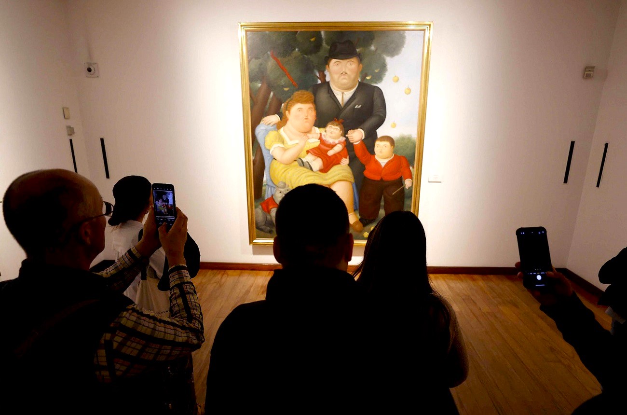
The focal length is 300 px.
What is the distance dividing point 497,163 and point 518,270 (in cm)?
205

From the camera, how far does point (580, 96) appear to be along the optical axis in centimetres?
268

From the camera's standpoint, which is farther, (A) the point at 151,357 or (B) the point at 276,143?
(B) the point at 276,143

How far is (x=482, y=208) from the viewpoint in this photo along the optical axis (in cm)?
300

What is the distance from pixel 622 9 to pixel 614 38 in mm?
212

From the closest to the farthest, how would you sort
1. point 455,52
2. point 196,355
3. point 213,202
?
point 196,355 < point 455,52 < point 213,202

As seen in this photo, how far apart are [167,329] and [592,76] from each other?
3.69m

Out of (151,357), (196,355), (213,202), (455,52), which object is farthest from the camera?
(213,202)

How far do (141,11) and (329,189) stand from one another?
9.74 feet

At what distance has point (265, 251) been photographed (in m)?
3.26

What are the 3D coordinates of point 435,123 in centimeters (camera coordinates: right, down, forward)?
(113, -78, 279)

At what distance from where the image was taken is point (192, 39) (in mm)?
2664

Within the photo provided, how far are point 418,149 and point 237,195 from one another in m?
1.82

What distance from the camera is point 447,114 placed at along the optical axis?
2760 mm

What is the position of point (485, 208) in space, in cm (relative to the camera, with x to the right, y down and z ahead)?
(172, 1, 300)

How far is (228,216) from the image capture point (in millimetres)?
3139

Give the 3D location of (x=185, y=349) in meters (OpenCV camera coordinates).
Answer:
(-0.33, 0.37, 0.78)

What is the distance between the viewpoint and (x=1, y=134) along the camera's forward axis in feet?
7.17

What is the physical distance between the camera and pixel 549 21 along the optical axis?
8.36 ft

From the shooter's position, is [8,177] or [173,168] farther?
[173,168]

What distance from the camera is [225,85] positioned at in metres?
2.76

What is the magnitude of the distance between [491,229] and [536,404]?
1692mm

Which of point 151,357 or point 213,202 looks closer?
point 151,357
